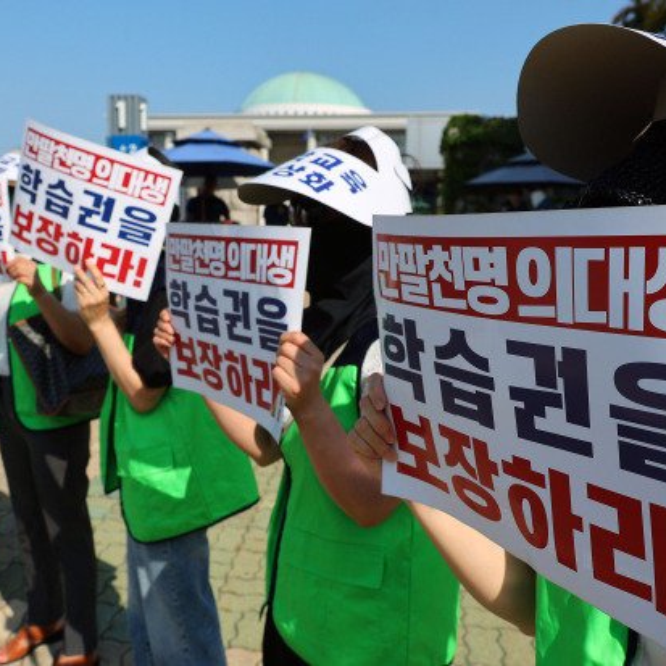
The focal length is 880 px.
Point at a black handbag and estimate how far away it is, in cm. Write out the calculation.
Location: (58, 371)
Edges: (15, 324), (99, 413)
Apparent span = sqrt((99 - 15)^2 + (413 - 324)^2) = 122 px
Real span ≈ 31.1 cm
Depth = focal length * real span / apparent span = 880 * 31.1 / 122 = 224.3 cm
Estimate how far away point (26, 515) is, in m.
2.521
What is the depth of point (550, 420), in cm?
112.5
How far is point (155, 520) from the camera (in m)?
2.010
